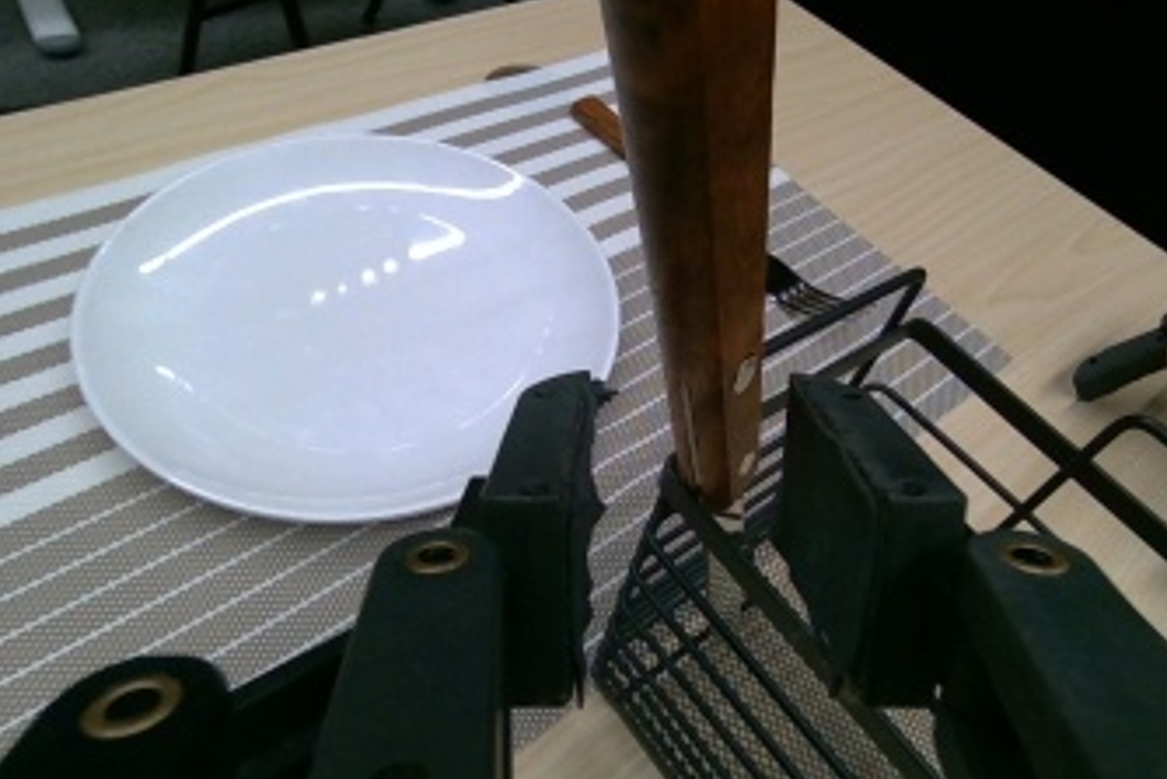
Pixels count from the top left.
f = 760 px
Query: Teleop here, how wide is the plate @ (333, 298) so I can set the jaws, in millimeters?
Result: Around 196 millimeters across.
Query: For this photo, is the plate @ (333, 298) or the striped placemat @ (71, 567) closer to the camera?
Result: That would be the striped placemat.
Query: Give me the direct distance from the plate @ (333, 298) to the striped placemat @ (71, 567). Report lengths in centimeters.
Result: Close to 13.2 centimeters.
